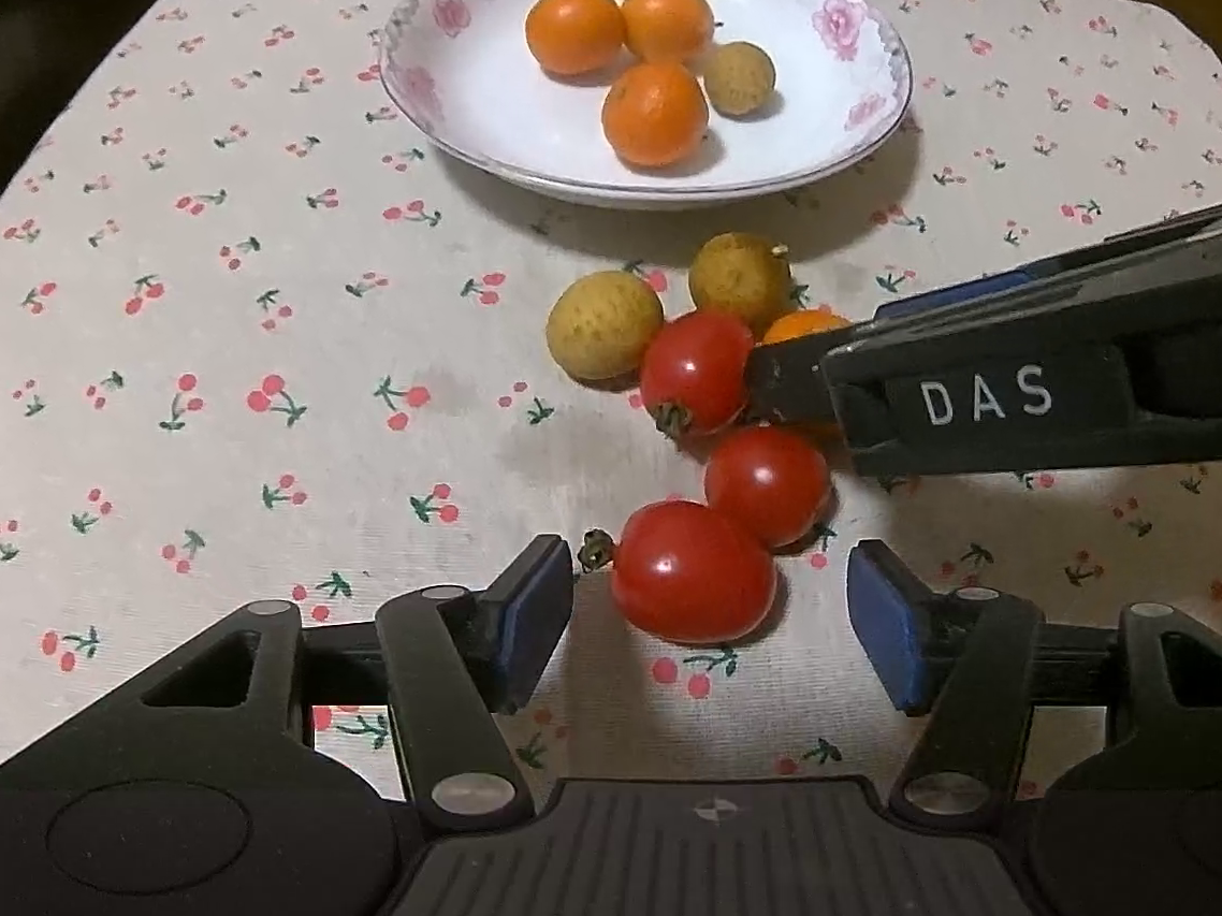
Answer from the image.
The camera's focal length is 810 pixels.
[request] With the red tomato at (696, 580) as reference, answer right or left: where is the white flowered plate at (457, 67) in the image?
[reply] left
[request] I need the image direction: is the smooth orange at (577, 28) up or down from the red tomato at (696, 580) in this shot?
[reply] up
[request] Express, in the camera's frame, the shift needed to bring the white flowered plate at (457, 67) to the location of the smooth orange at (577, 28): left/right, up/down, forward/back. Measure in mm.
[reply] right 45 millimetres, up 10 millimetres, back 6 millimetres
